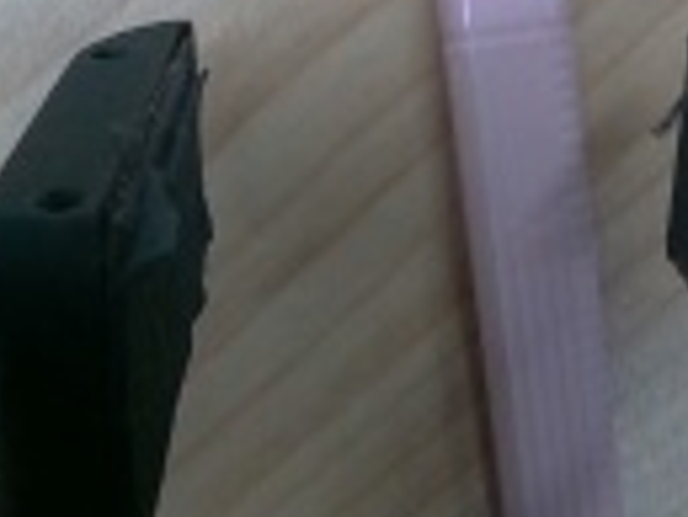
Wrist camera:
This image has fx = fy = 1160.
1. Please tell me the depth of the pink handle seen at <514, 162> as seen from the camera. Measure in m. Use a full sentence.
The distance between the lens and the pink handle seen at <514, 162> is 0.115 meters.
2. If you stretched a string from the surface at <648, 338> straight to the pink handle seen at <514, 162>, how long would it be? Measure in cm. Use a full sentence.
As the crow flies, the surface at <648, 338> to the pink handle seen at <514, 162> is 2.7 centimeters.
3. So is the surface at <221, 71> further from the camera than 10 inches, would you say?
No
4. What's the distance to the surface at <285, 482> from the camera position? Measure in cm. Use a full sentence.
The surface at <285, 482> lies at roughly 12.9 centimeters from the camera.
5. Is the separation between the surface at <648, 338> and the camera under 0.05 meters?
No
